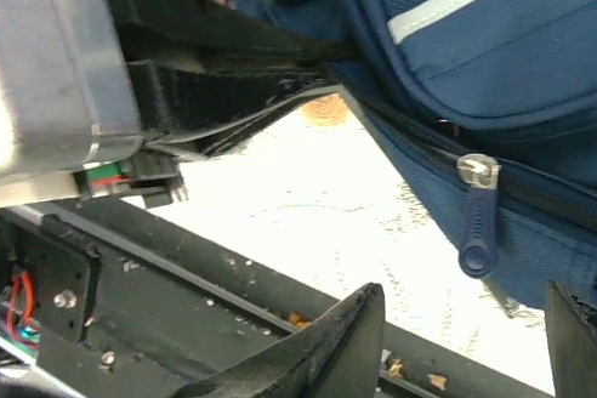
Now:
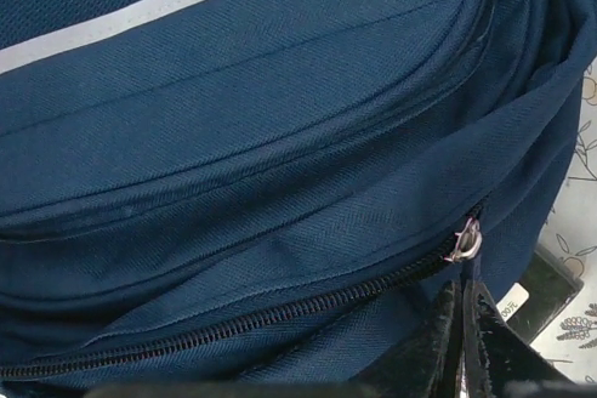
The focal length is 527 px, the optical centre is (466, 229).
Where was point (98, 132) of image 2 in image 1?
out of view
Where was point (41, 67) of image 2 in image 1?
out of view
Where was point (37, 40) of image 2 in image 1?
out of view
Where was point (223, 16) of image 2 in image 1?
out of view
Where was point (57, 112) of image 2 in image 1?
out of view
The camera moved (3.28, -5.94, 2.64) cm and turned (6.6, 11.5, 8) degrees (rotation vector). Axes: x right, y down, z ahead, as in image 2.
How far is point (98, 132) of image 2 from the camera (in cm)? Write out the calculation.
Match in image 1: out of view, so can't triangulate
Depth ≈ 16.6 cm
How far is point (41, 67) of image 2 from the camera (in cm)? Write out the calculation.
Match in image 1: out of view, so can't triangulate
Depth ≈ 16.9 cm
